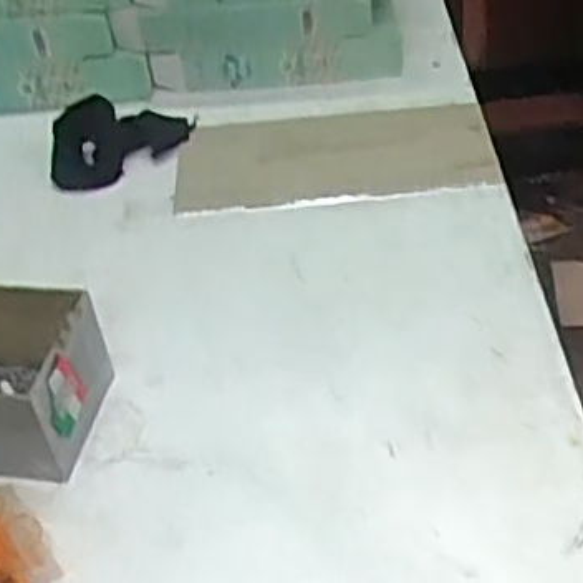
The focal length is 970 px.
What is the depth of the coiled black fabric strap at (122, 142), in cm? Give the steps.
Edges: (52, 126), (195, 126)
Real size ≈ 13.0 cm
Apparent size = 195 − 52 = 143 px
Distance from the camera = focal length × real size / apparent size = 970 × 13.0 / 143 = 88.2 cm
